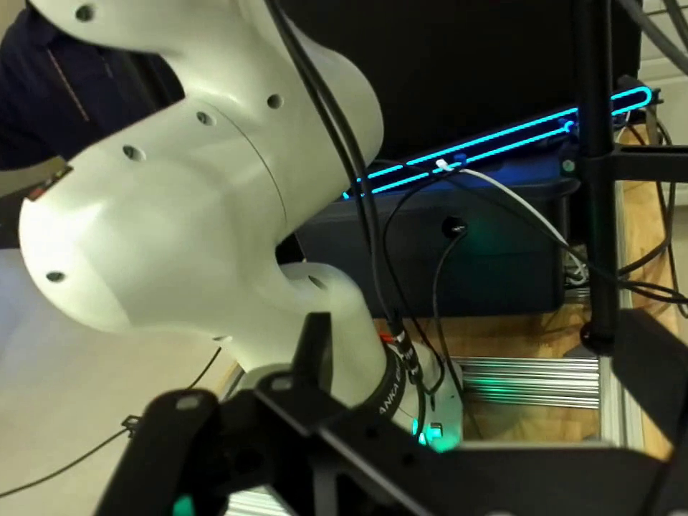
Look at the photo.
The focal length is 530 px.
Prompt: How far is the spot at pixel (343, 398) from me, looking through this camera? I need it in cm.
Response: about 40.4cm

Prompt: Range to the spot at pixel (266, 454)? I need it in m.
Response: about 0.116m

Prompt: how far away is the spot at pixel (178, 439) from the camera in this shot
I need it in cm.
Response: about 9.7cm

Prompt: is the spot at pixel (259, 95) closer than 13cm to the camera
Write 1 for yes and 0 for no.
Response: 0

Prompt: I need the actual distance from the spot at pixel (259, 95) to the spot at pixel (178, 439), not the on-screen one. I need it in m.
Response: about 0.236m

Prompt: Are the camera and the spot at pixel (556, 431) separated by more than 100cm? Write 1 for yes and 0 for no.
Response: 0

